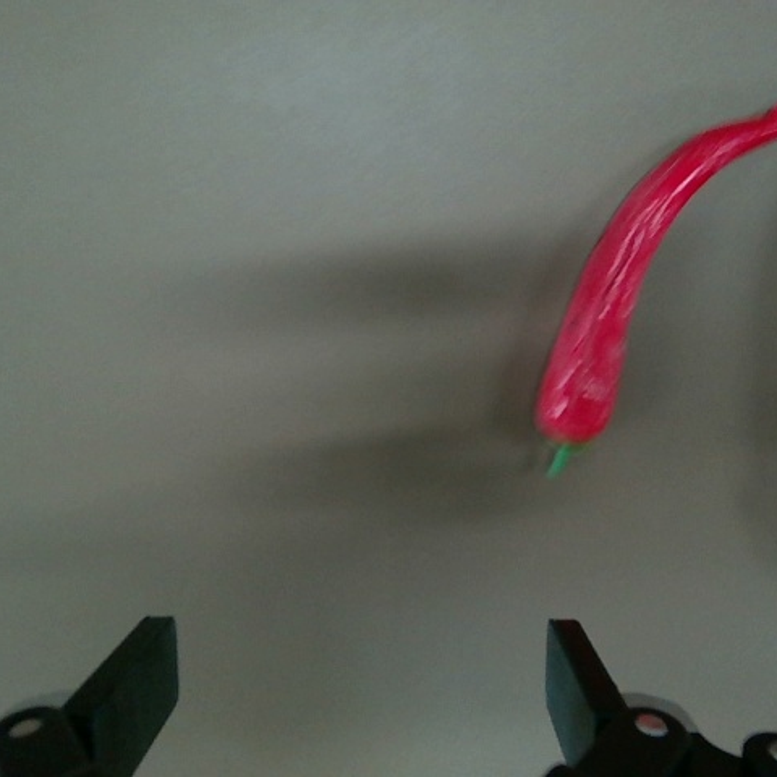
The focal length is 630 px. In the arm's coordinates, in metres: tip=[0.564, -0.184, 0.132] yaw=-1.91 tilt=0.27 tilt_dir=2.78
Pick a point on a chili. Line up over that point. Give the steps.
Chili: pixel (625, 292)
Where the gripper would land: (381, 427)
Error right in the picture ≈ 0.102 m
Error up in the picture ≈ 0.063 m
Picture right, in the arm's axes = (cos(yaw), sin(yaw)) = (cos(-1.91), sin(-1.91)) = (-0.333, -0.943)
Picture up, in the arm's axes = (-sin(yaw), cos(yaw)) = (0.943, -0.333)
Move = error right × picture right + error up × picture up = 0.102 × (-0.333, -0.943) + 0.063 × (0.943, -0.333) = (0.025, -0.117) m
Target = tip + move = (0.564, -0.184) + (0.025, -0.117) = (0.589, -0.301) m
Distance to move = √(0.025² + (-0.117)²) = 0.120 m
Lined up before moving (within 0.02 m)? 0.120 ≥ 0.02, so no
